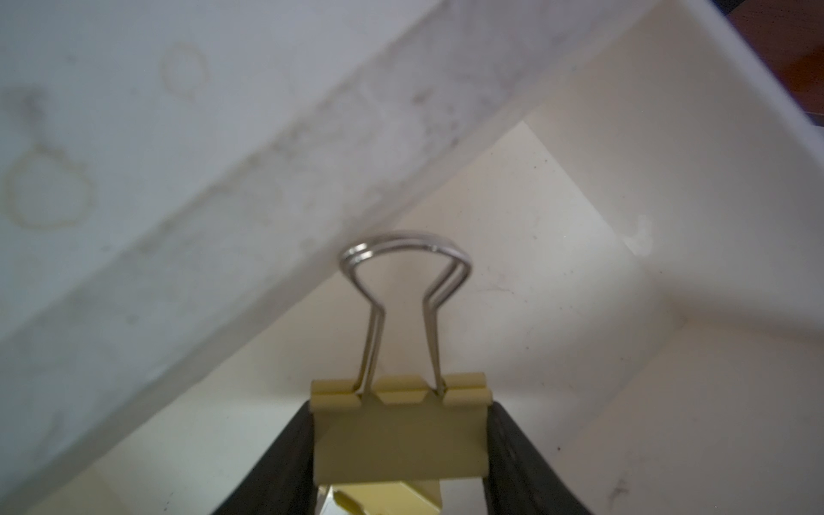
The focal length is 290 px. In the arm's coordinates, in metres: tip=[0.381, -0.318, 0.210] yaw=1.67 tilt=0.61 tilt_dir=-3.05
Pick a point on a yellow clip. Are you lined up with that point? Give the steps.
Yellow clip: pixel (397, 446)
Spot straight below the gripper: (406, 416)
Offset right in the image ≈ -0.002 m
Offset up in the image ≈ -0.005 m
Image right, in the arm's axes = (cos(yaw), sin(yaw)) = (cos(1.67), sin(1.67)) = (-0.099, 0.995)
Image up, in the arm's axes = (-sin(yaw), cos(yaw)) = (-0.995, -0.099)
Move = offset right × image right + offset up × image up = -0.002 × (-0.099, 0.995) + (-0.005) × (-0.995, -0.099) = (0.005, -0.001) m
Goal = tip + move = (0.381, -0.318) + (0.005, -0.001) = (0.386, -0.319) m
Length of the move = √(0.005² + (-0.001)²) = 0.005 m
Lined up (within 0.02 m)? 0.005 < 0.02, so yes
